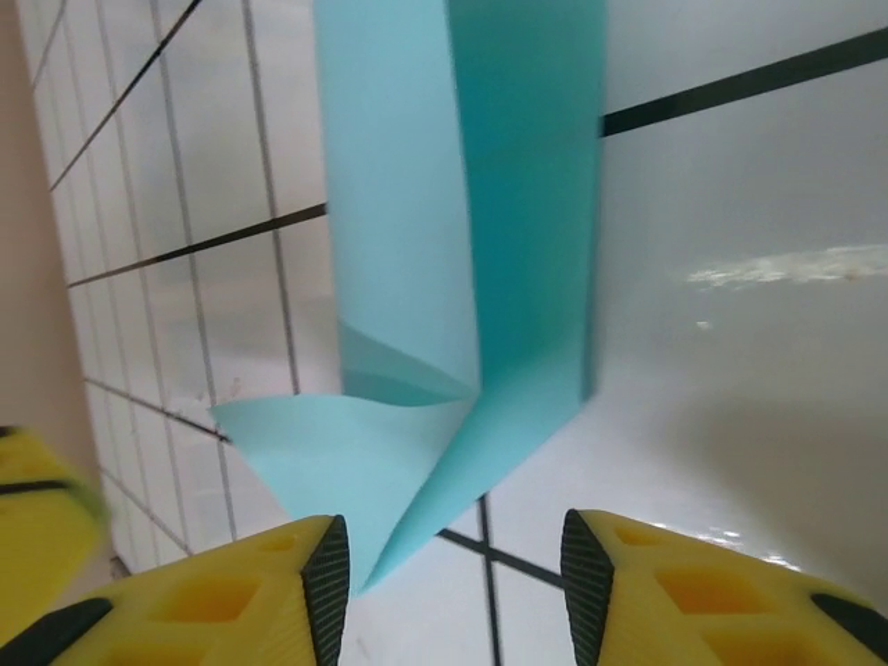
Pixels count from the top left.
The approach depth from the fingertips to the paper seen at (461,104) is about 7.0 centimetres.
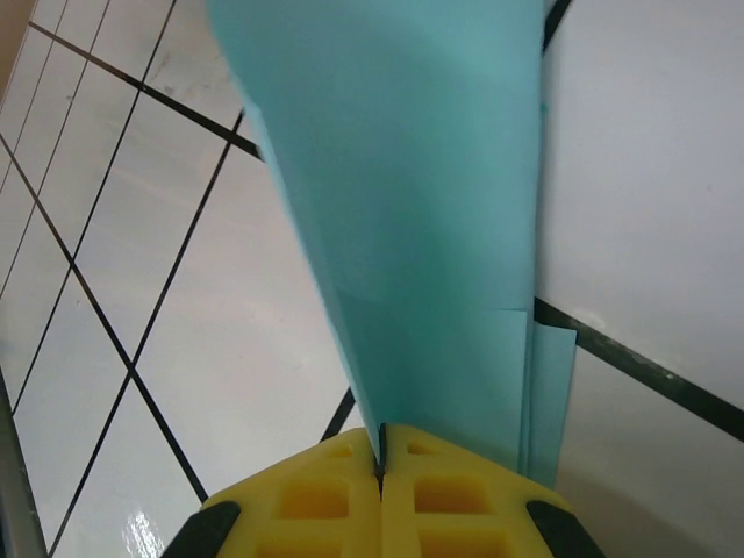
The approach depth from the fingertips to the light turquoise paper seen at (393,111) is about 4.9 centimetres.
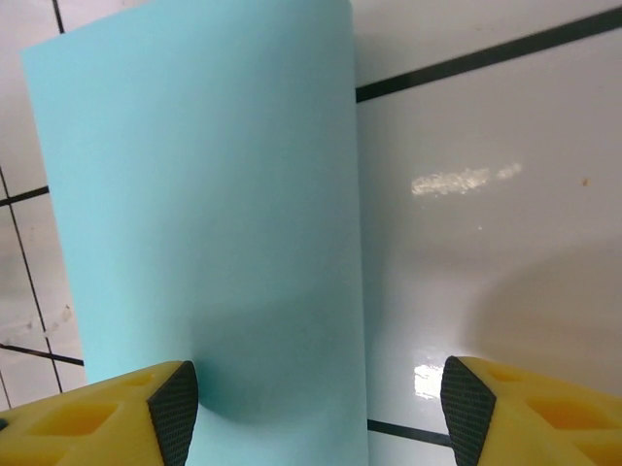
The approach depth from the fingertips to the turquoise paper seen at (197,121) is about 2.2 centimetres.
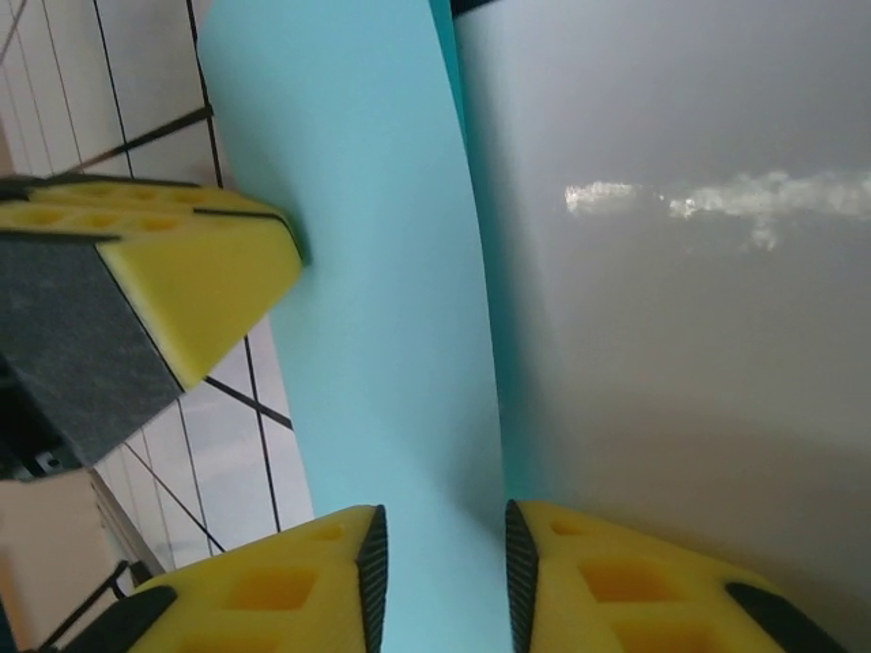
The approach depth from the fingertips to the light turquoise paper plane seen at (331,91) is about 6.0 centimetres.
